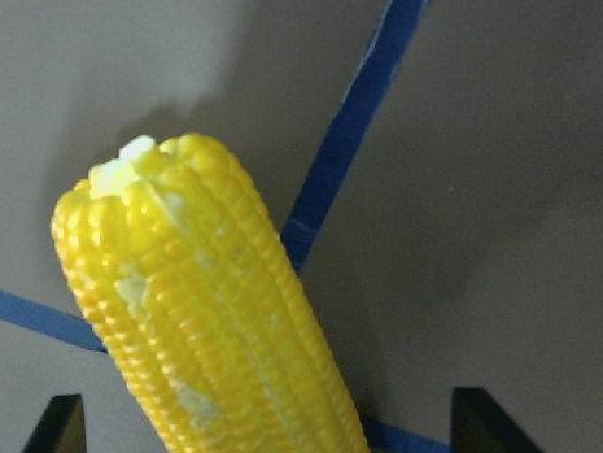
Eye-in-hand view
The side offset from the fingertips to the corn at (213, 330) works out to 1.3 centimetres to the left.
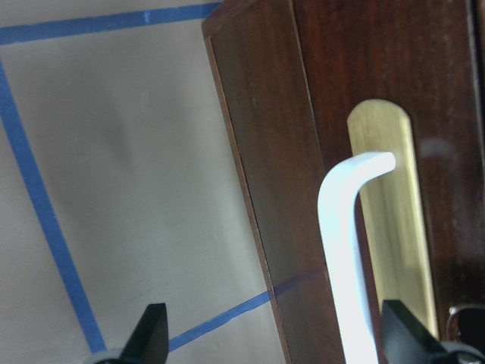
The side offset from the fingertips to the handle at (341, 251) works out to 2.4 centimetres to the right.
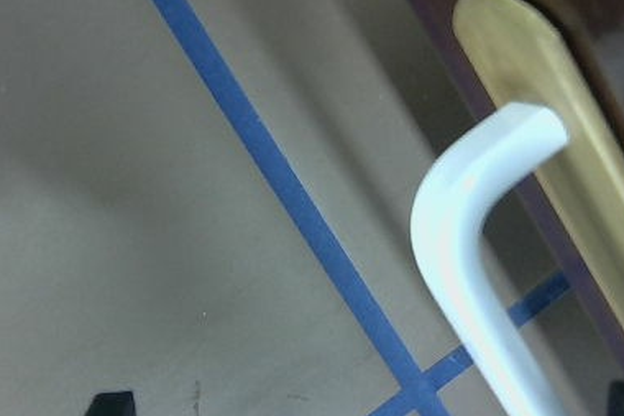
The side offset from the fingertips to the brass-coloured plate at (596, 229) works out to 4.8 centimetres to the right.
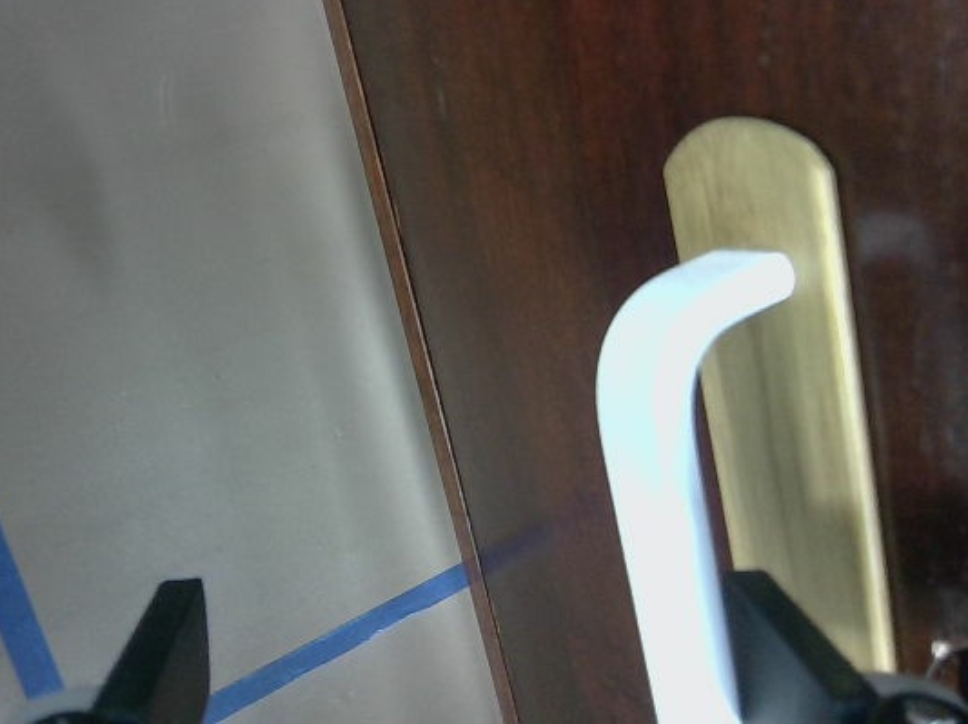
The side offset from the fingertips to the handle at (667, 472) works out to 3.0 centimetres to the right.
